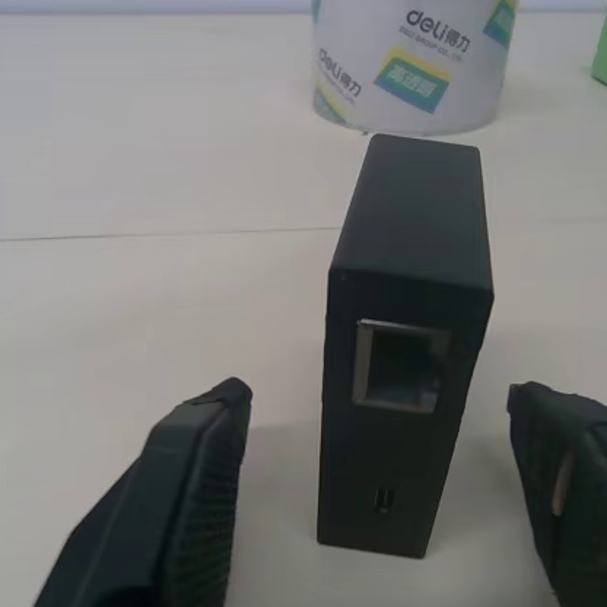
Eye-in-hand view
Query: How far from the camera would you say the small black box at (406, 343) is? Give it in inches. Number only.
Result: 3.1
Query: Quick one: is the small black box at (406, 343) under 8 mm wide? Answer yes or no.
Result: no
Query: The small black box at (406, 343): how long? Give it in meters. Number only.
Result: 0.083
